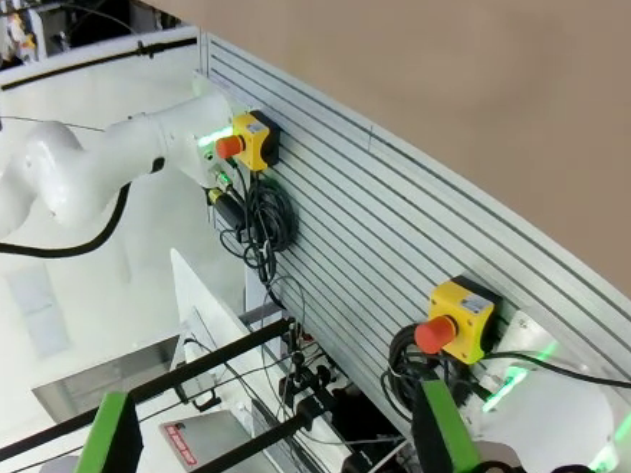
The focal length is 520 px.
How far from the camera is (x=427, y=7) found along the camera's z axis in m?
0.39

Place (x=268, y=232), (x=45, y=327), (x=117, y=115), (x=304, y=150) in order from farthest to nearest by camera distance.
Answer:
1. (x=45, y=327)
2. (x=117, y=115)
3. (x=268, y=232)
4. (x=304, y=150)

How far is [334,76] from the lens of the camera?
51.3 centimetres

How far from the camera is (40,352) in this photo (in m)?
1.69

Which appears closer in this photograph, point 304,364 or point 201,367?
point 201,367

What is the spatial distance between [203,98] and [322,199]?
1.080 feet

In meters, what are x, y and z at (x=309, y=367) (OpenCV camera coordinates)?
(-0.010, 0.278, 1.090)

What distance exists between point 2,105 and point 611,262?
122.8cm

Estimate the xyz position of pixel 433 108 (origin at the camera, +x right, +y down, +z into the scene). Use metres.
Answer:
(0.100, -0.107, 0.424)

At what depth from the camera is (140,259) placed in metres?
1.75

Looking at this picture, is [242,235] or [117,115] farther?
[117,115]

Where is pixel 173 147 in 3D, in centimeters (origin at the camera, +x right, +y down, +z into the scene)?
(-26.2, -16.7, 93.4)

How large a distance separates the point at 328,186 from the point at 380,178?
0.14 metres

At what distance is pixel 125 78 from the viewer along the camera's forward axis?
1.20 meters

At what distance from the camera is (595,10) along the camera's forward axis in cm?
27.4

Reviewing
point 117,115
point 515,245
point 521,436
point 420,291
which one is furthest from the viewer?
point 117,115

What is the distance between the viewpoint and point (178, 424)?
1.35 meters

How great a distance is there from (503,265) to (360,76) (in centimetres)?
27.8

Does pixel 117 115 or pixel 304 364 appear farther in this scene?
pixel 117 115

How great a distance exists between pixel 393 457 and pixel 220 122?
709 mm

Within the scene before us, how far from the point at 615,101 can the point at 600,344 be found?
0.31 m

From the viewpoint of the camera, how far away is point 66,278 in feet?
5.32

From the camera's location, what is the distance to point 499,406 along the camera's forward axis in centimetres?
53.6
